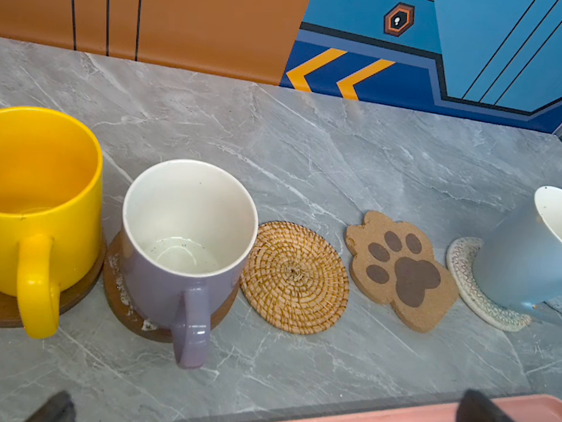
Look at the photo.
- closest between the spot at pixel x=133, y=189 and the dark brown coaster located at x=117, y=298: The spot at pixel x=133, y=189.
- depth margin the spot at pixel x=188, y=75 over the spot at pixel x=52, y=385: 237mm.
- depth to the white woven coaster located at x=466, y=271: 445mm.
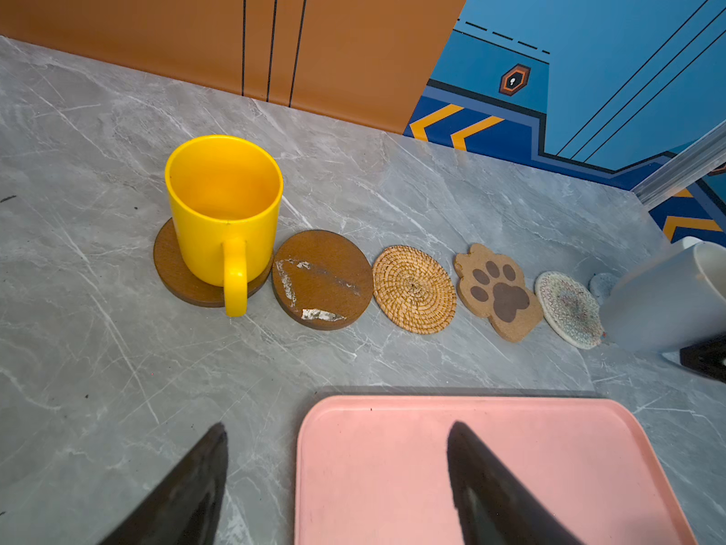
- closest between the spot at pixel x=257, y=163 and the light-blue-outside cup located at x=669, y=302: The spot at pixel x=257, y=163.
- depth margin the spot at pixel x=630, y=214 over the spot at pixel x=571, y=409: 292mm.
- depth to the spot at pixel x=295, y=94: 469mm.
